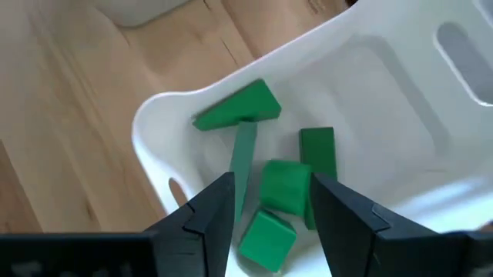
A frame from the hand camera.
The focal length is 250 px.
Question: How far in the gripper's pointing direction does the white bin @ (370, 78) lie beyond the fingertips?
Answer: Estimated 11.7 centimetres.

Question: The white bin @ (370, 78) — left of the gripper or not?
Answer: no

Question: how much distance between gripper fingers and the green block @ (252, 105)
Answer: 8.2 centimetres in a straight line.

